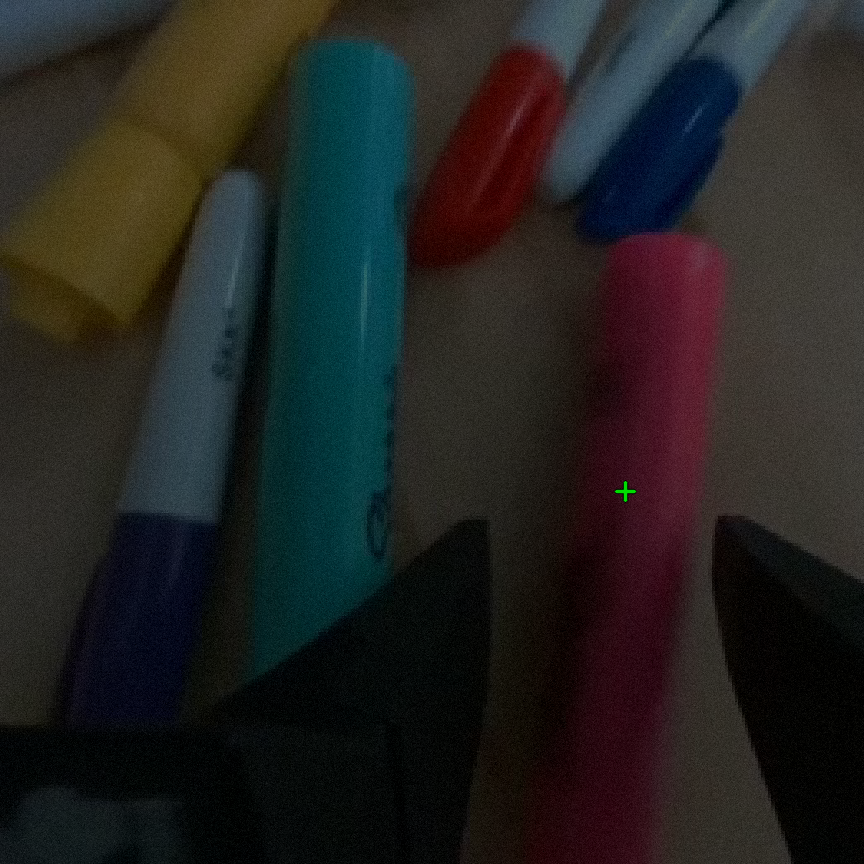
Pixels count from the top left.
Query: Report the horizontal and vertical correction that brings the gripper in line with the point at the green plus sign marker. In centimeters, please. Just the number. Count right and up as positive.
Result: [0.1, 1.2]
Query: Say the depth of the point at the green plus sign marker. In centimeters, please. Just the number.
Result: 10.3
